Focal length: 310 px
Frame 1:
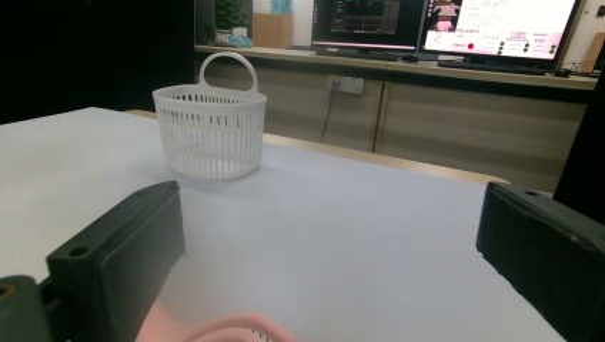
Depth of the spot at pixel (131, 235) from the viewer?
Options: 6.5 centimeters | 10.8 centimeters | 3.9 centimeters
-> 6.5 centimeters
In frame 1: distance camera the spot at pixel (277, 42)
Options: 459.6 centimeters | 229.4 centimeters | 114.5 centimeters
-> 229.4 centimeters
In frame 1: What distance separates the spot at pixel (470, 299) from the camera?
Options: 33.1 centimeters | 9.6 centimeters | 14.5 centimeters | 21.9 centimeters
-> 21.9 centimeters
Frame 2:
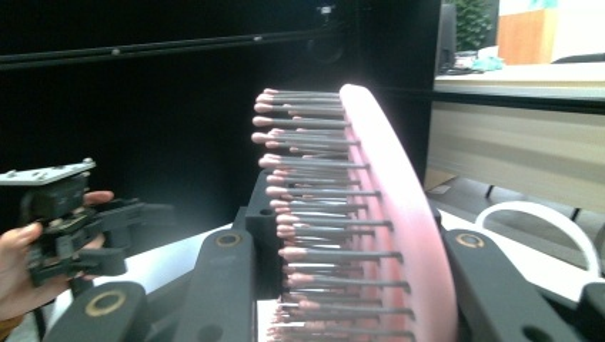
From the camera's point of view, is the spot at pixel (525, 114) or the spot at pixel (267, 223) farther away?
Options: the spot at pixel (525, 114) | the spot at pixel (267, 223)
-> the spot at pixel (525, 114)
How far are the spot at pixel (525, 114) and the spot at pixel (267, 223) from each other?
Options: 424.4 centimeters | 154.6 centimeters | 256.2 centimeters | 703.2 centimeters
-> 154.6 centimeters
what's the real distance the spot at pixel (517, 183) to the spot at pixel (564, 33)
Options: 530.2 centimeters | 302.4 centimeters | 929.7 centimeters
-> 302.4 centimeters
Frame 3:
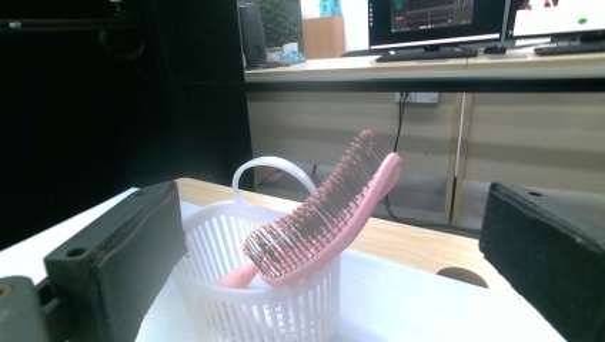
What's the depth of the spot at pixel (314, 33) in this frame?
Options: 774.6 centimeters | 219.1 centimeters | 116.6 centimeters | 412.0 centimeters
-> 412.0 centimeters
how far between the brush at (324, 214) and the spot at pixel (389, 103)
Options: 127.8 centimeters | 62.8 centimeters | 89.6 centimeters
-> 127.8 centimeters
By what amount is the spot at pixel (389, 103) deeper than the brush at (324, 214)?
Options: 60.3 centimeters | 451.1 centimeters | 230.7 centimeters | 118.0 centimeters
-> 118.0 centimeters
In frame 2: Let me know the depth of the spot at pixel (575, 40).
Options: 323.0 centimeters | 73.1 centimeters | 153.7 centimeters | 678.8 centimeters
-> 323.0 centimeters
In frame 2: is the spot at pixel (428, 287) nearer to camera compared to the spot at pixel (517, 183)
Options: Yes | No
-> Yes
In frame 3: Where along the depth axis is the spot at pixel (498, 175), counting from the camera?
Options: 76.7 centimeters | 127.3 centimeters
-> 127.3 centimeters
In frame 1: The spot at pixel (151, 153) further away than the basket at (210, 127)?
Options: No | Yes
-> Yes
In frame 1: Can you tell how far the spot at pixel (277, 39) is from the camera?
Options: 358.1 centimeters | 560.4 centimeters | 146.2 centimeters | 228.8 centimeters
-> 228.8 centimeters
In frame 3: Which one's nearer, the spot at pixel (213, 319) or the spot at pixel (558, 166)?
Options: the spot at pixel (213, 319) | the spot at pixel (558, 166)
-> the spot at pixel (213, 319)
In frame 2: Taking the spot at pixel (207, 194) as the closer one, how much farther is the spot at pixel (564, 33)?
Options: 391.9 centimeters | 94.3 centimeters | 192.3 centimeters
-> 192.3 centimeters
